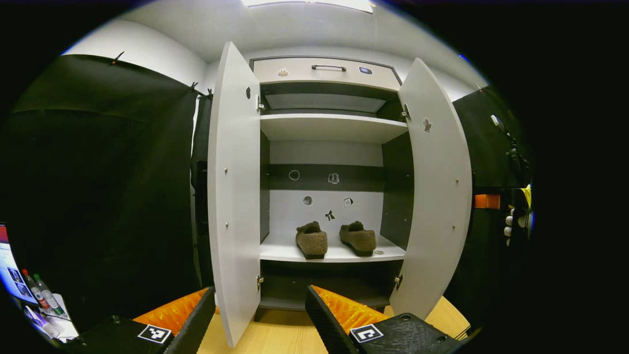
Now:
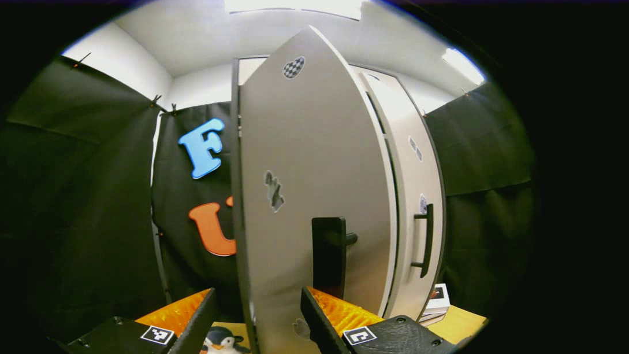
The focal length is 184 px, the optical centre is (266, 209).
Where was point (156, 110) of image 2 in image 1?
[194, 94]
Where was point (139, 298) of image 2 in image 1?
[171, 247]
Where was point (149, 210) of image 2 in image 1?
[188, 175]
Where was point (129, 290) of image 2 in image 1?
[164, 239]
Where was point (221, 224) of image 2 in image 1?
hidden
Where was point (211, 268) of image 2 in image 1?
hidden
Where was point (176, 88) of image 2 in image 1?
[211, 71]
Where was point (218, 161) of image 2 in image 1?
hidden
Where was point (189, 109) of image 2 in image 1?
hidden
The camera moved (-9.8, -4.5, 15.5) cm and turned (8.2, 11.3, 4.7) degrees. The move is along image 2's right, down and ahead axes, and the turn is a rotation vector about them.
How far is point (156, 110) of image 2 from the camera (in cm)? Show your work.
Same point in image 1: (194, 94)
Lens distortion: too large to triangulate
Depth ≈ 76.0 cm
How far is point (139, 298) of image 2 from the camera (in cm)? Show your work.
Same point in image 1: (171, 247)
Lens distortion: too large to triangulate
Depth ≈ 58.9 cm
